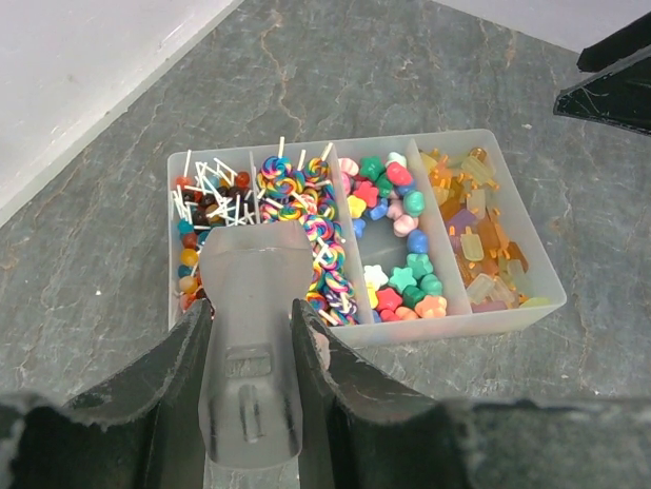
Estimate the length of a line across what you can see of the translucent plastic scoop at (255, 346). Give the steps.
Physical size ≈ 6.8 cm
Endpoints: (254, 468), (256, 226)
Size in the image = √((256 - 254)² + (468 - 226)²) = 242 px
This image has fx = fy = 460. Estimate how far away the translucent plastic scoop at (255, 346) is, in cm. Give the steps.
Distance = focal length × physical size / size in the image = 460 × 6.8 / 242 = 12.9 cm
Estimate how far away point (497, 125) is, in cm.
48.2
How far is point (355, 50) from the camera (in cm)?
53.9
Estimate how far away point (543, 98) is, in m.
0.501
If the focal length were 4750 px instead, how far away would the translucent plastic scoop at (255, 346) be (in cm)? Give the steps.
Distance = focal length × physical size / size in the image = 4750 × 6.8 / 242 = 133.5 cm
